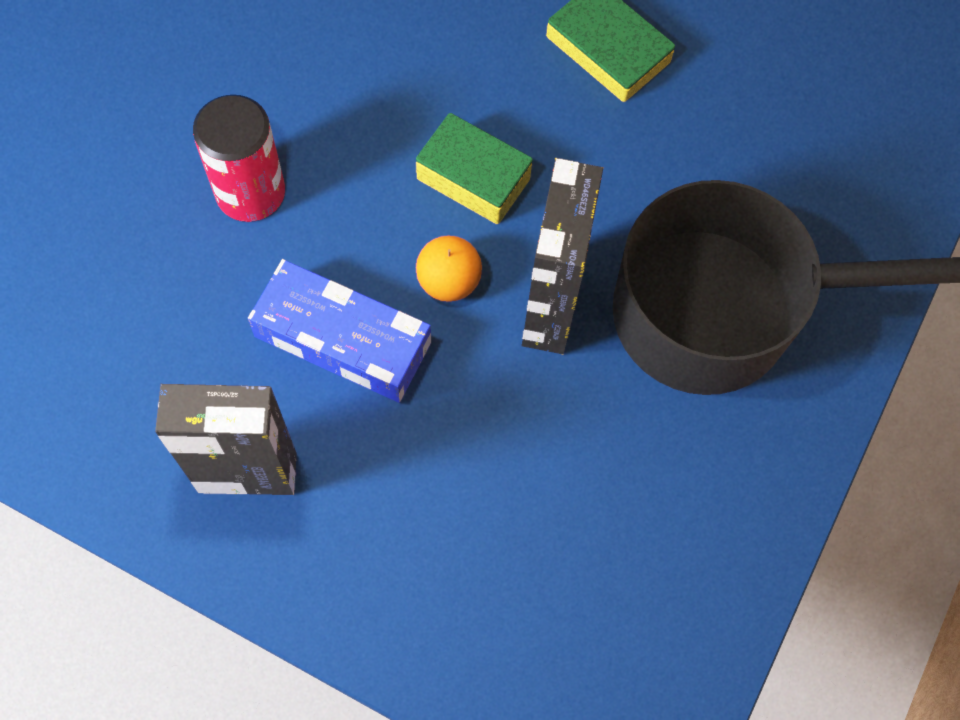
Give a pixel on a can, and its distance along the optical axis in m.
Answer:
[240,157], 1.082 m

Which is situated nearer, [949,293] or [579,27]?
[579,27]

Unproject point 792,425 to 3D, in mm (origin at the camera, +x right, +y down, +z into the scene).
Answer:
(280, 59, 1134)

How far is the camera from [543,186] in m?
1.214

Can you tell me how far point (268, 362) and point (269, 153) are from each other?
0.612 ft

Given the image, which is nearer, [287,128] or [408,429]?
[408,429]

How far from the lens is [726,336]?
115.8 cm

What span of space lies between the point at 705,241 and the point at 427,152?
275mm

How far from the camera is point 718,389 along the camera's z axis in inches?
44.43

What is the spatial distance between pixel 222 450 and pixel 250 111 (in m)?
0.309

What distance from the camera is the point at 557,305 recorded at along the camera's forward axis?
1053mm

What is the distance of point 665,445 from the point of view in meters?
1.124

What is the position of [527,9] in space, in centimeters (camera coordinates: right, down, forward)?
(4.8, -35.7, 128.6)

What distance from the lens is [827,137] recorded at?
1.241 meters

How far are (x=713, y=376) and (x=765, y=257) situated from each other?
0.508 ft

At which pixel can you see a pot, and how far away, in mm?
(730,285), 1177 mm

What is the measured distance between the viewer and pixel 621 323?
1.132m

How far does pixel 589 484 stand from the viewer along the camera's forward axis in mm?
1109

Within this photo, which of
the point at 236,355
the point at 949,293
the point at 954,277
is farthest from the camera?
the point at 949,293
